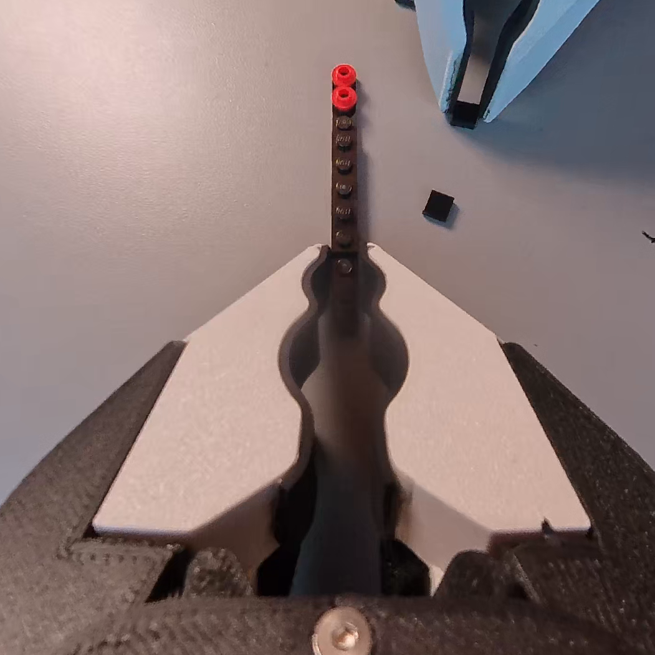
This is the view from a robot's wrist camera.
Operator: Say the depth of the long black plate at pixel (345, 177). I need it in cm.
Robot: 15.4
Operator: Which one is more in the foreground, the point at (341, 511) or the grey bench at pixel (7, 151)?
Robot: point at (341, 511)
Operator: Guess how far the point at (275, 164) is from the lens. I need it in cm.
Robot: 16.1
Operator: From where this photo was taken, how far away is the point at (563, 205)? I need it in cm.
Robot: 15.3
Operator: Compute the depth of the point at (613, 202) in camera coordinates. I need it in cm.
Robot: 15.2
Operator: Less than 30 cm from the camera: is that where the point at (374, 133) is?
Robot: yes
